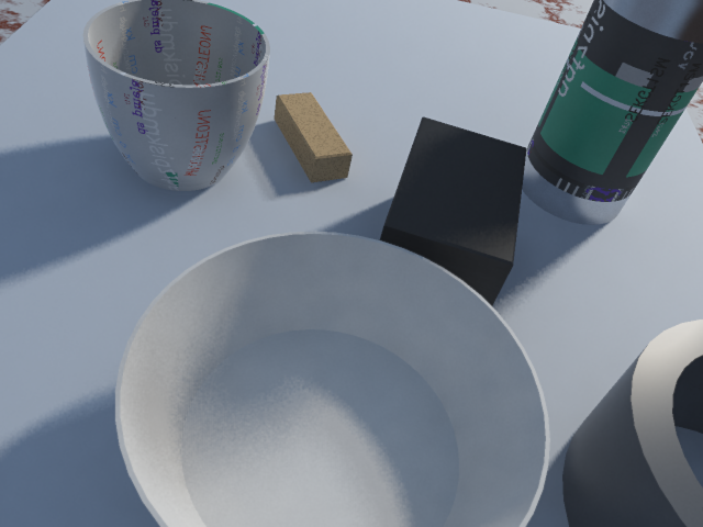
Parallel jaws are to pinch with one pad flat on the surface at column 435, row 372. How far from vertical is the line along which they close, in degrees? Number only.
66
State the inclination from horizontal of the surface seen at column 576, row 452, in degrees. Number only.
90
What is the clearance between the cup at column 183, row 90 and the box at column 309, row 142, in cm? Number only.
2
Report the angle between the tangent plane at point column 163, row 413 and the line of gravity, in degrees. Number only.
24
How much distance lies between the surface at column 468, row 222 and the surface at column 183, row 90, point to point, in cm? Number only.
11
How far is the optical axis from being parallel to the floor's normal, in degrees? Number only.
45
